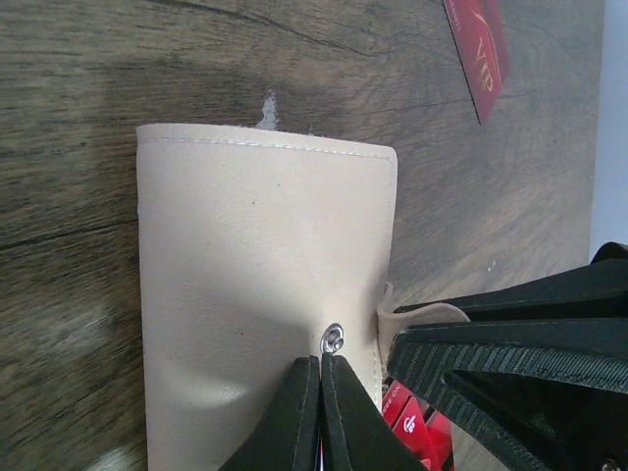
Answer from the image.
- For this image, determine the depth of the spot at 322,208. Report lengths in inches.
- It's roughly 3.7 inches from the lens.
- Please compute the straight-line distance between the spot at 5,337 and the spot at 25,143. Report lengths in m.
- My estimate is 0.035 metres.
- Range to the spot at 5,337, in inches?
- 2.7 inches from the camera.
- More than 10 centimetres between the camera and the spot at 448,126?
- yes
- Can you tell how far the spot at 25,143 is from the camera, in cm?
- Approximately 6.7 centimetres.
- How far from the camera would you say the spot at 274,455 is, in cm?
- Close to 5.3 centimetres.
